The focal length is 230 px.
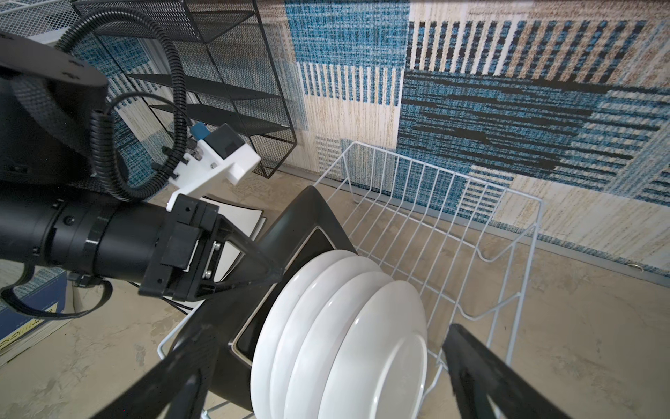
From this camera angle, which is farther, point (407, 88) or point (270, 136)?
point (270, 136)

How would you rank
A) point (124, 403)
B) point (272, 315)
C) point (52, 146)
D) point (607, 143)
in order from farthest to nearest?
point (607, 143) > point (272, 315) > point (52, 146) > point (124, 403)

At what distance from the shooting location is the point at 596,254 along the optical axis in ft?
1.374

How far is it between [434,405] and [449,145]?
37.6 cm

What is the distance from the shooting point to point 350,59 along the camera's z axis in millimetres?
413

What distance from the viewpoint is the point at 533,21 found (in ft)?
0.918

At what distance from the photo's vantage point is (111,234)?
152 mm

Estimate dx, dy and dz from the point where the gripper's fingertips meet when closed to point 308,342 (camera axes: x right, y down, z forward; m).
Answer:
(-0.019, 0.057, 0.106)

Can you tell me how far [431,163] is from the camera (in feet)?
1.535

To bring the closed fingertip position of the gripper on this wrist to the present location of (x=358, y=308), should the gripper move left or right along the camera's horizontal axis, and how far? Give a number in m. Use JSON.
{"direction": "right", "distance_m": 0.026}

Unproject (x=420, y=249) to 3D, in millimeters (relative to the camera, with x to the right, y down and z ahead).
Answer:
(169, 75, 450)

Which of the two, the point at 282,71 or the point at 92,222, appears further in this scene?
the point at 282,71

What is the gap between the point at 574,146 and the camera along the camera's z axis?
0.341 m

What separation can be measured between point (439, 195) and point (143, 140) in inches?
30.75

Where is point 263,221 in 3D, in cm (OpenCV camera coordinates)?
(-14.5, 2.9, 50.7)

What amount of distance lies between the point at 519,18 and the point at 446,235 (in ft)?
1.038

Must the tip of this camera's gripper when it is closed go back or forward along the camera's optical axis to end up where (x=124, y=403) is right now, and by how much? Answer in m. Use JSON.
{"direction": "back", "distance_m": 0.034}

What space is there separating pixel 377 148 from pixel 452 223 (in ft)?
0.691

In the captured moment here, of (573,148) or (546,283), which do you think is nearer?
(573,148)

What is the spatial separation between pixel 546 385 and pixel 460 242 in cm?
21.3

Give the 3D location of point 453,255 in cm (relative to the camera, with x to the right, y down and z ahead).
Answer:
(22.5, 8.4, 43.4)

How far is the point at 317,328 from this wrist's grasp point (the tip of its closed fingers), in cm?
12.3

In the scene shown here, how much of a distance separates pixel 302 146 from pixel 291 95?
12.4 centimetres

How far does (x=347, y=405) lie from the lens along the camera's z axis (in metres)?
0.181

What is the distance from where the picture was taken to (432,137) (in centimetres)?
43.4

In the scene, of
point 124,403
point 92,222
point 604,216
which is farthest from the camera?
point 604,216

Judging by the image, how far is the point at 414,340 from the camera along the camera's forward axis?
23.2cm
